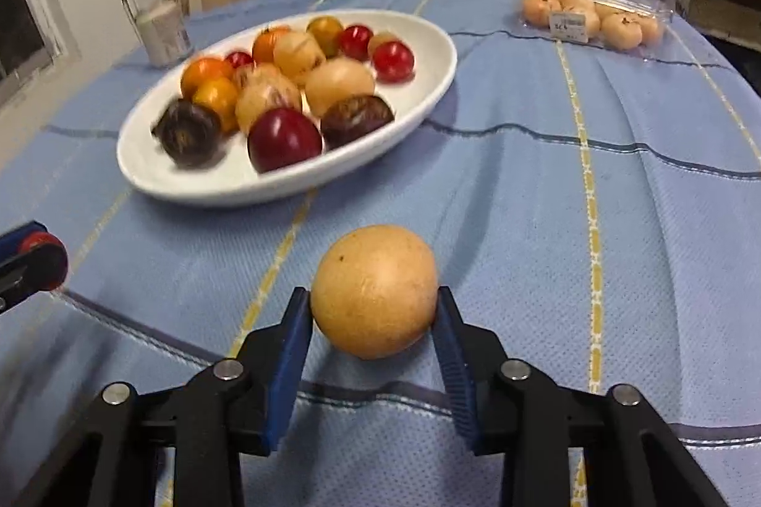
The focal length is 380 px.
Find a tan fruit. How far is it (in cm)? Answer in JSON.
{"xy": [374, 292], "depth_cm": 10.5}
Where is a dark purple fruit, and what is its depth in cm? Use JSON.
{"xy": [188, 130], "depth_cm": 21.8}
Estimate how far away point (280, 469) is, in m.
0.113
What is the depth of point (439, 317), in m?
0.108
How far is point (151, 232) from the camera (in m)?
0.214
